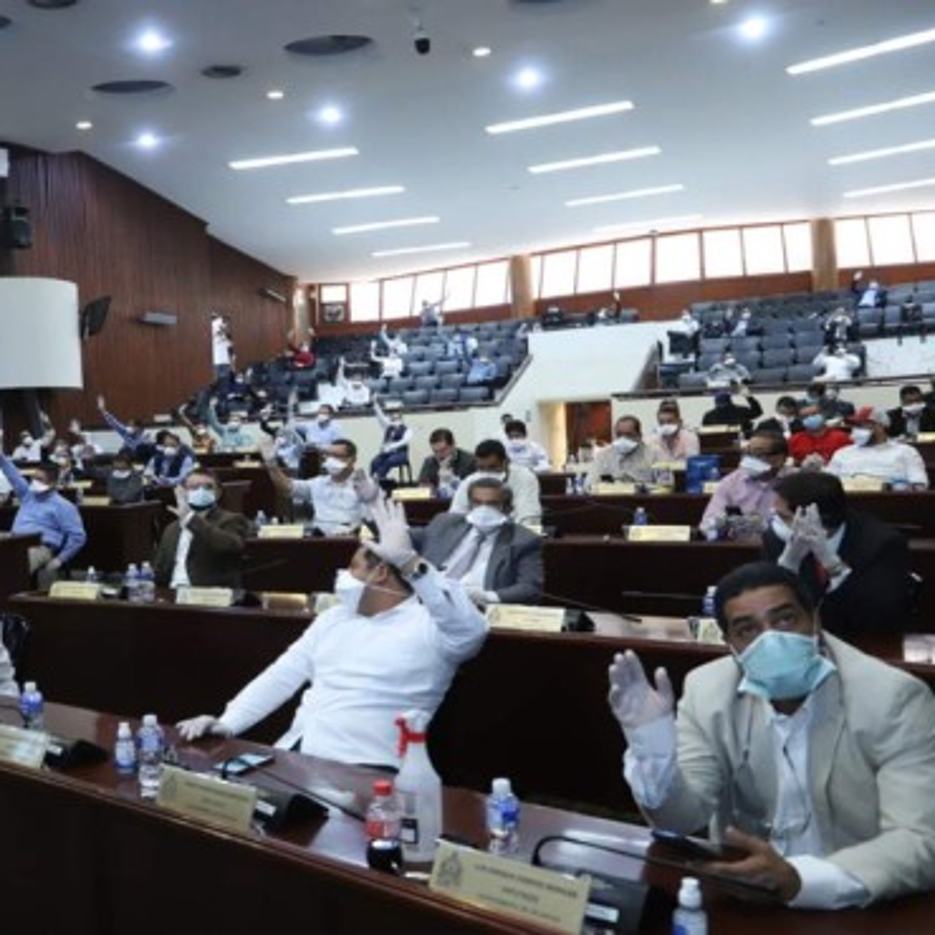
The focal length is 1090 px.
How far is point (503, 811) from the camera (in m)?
2.04
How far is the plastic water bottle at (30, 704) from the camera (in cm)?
301.8
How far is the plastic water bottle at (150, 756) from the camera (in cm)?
255.1
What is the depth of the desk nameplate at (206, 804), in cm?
219.7
